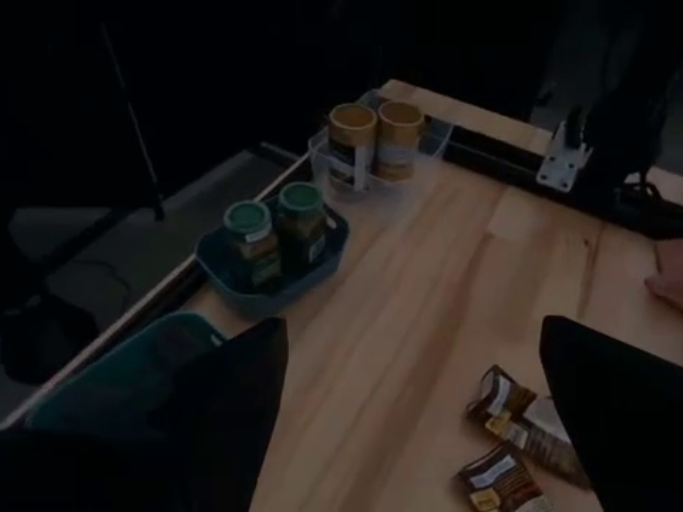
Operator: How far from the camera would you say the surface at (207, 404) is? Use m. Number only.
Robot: 0.067
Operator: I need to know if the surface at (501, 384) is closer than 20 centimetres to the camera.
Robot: no
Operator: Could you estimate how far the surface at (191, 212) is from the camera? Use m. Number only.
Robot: 1.837
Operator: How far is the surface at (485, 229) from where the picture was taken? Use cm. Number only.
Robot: 60.8
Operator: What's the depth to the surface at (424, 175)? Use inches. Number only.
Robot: 26.8
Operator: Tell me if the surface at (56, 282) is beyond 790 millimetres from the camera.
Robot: yes
